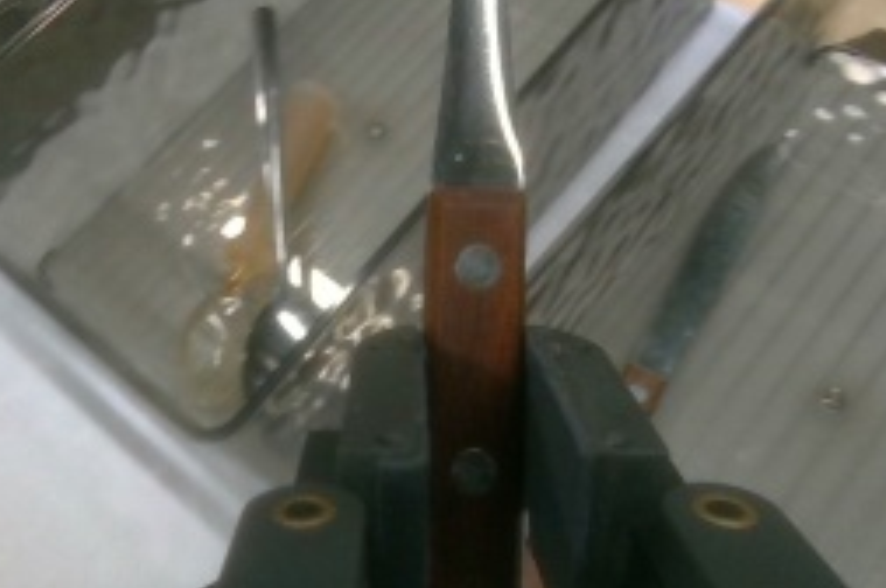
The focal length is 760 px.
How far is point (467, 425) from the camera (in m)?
0.09
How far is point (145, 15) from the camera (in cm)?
27.5
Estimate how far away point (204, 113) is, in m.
0.32
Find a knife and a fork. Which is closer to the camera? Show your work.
Knife: pixel (698, 285), depth ≈ 25.6 cm
Fork: pixel (474, 355), depth ≈ 8.8 cm
Comparison: 8.8 < 25.6
Answer: fork
